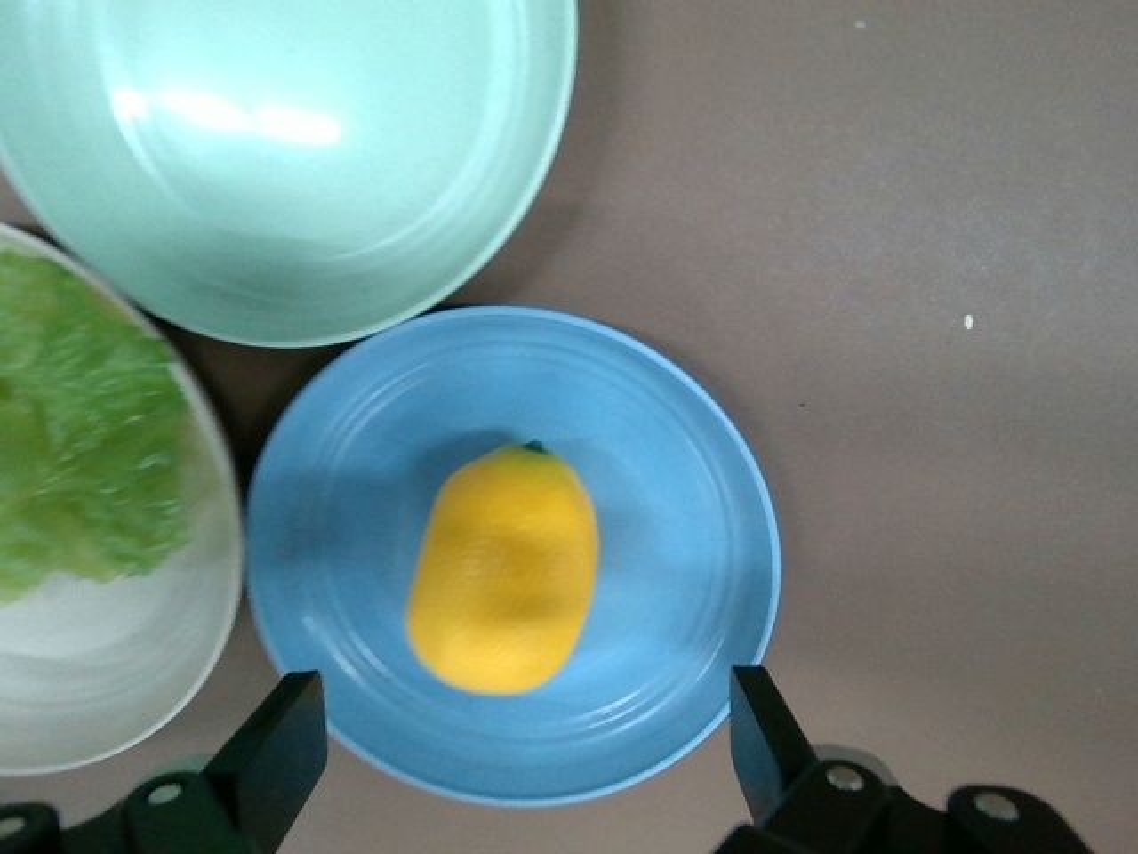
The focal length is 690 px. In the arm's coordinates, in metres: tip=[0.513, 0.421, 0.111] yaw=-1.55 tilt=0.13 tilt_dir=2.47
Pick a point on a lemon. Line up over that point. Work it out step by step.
Lemon: at (507, 570)
Spot straight below the gripper: (552, 578)
Error right in the picture ≈ -0.014 m
Error up in the picture ≈ 0.004 m
Picture right, in the arm's axes = (cos(yaw), sin(yaw)) = (cos(-1.55), sin(-1.55)) = (0.021, -1.000)
Picture up, in the arm's axes = (-sin(yaw), cos(yaw)) = (1.000, 0.021)
Move = error right × picture right + error up × picture up = -0.014 × (0.021, -1.000) + 0.004 × (1.000, 0.021) = (0.004, 0.014) m
Goal = tip + move = (0.513, 0.421) + (0.004, 0.014) = (0.517, 0.435) m
Length of the move = √(0.004² + 0.014²) = 0.015 m
Already lined up (within 0.02 m)? 0.015 < 0.02, so yes
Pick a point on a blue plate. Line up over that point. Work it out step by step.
Blue plate: at (703, 516)
Spot straight below the gripper: (552, 578)
Error right in the picture ≈ 0.051 m
Error up in the picture ≈ 0.006 m
Picture right, in the arm's axes = (cos(yaw), sin(yaw)) = (cos(-1.55), sin(-1.55)) = (0.021, -1.000)
Picture up, in the arm's axes = (-sin(yaw), cos(yaw)) = (1.000, 0.021)
Move = error right × picture right + error up × picture up = 0.051 × (0.021, -1.000) + 0.006 × (1.000, 0.021) = (0.007, -0.051) m
Goal = tip + move = (0.513, 0.421) + (0.007, -0.051) = (0.520, 0.370) m
Length of the move = √(0.007² + (-0.051)²) = 0.051 m
Already lined up (within 0.02 m)? 0.051 ≥ 0.02, so no
